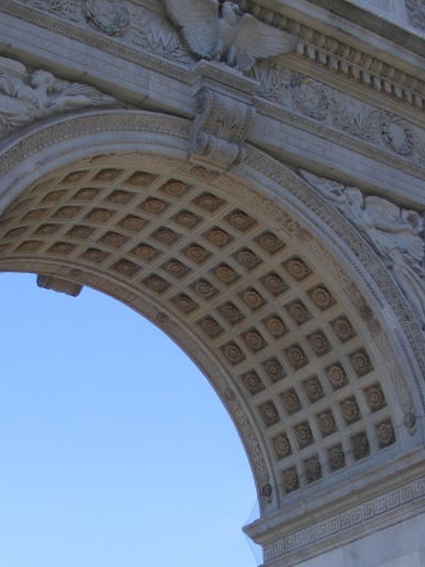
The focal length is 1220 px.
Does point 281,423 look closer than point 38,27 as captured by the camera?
No

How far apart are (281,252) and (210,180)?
200cm

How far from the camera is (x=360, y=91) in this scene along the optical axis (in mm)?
22276

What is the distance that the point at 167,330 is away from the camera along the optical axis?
23702 millimetres

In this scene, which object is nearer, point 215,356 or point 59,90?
point 59,90

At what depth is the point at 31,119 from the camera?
17648 millimetres

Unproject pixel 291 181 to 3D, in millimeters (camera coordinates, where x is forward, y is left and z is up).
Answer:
(20370, -1294, 1674)

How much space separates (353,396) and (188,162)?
5.22 m

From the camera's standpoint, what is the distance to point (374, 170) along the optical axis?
71.2 feet

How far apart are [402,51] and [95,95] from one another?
664 cm

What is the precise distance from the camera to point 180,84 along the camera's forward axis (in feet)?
64.4

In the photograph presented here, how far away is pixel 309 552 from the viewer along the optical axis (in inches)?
850

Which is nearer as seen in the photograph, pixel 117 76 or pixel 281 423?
pixel 117 76

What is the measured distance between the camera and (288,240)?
20705 millimetres

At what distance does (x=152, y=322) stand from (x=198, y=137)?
5.62m

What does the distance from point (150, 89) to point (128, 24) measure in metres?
1.13

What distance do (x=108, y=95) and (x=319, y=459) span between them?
7.78 meters

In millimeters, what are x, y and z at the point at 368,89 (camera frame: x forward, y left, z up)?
(22347, -2789, 3472)

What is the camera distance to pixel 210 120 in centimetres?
1939

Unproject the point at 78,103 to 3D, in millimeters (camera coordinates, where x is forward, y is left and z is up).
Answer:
(18274, 1989, 2662)

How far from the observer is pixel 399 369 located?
20418mm
